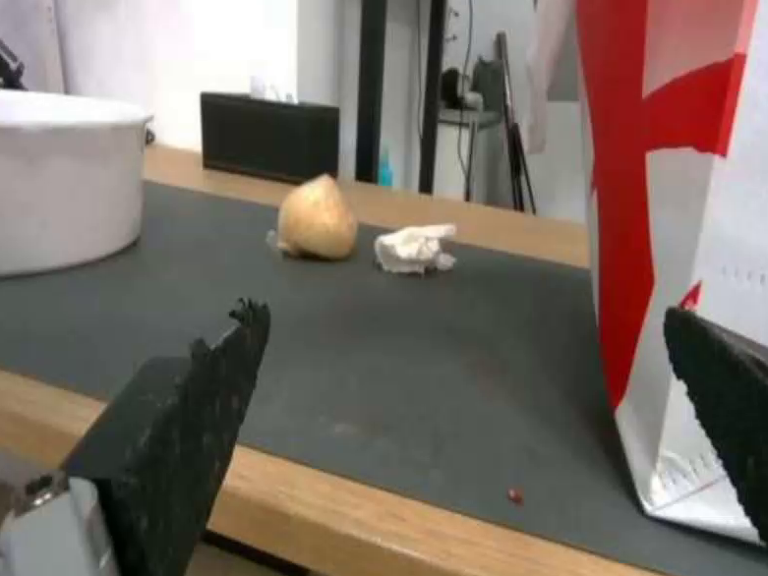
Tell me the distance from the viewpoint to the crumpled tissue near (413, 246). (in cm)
48cm
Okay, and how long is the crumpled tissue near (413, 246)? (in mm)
69mm
